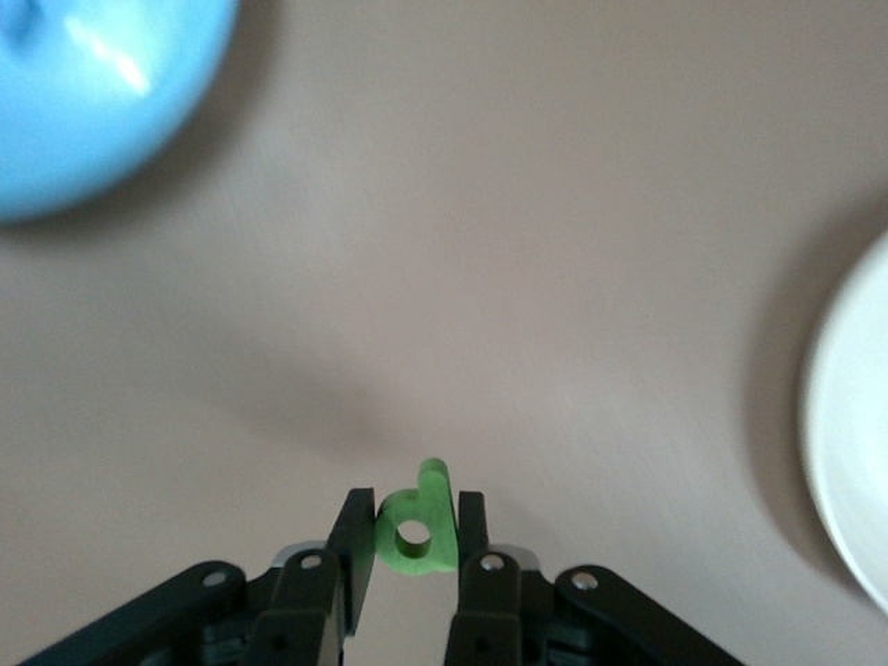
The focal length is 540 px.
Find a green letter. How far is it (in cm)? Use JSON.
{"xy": [433, 515], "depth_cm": 14.9}
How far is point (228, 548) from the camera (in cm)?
22.1
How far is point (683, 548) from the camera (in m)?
0.232
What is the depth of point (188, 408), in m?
0.219
